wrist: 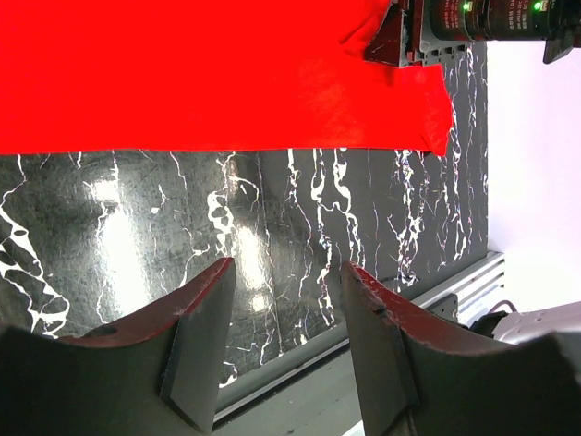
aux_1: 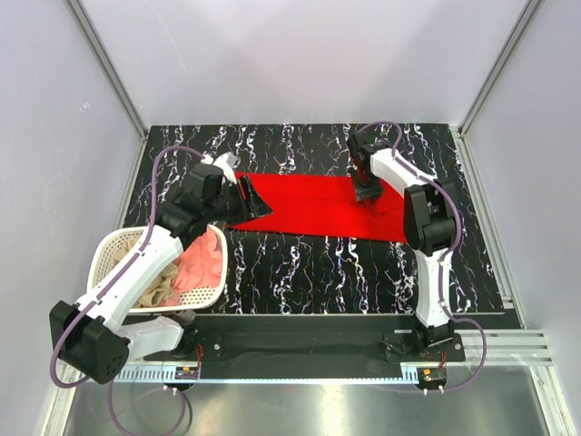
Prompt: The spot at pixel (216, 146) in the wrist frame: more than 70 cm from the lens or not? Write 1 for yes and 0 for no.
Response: 0

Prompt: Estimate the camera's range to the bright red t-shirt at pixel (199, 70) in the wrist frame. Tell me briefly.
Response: Its depth is about 32.2 cm.

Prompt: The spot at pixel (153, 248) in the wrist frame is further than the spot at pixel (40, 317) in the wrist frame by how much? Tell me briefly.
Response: I'd say 4.7 cm.

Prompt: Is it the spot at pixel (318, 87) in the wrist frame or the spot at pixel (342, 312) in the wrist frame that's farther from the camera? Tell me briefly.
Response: The spot at pixel (342, 312) in the wrist frame is farther.

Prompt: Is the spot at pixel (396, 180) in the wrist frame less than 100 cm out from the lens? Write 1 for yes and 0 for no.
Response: 1

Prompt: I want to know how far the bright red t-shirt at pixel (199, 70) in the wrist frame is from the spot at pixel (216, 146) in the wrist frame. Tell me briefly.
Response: That's roughly 6.8 cm.

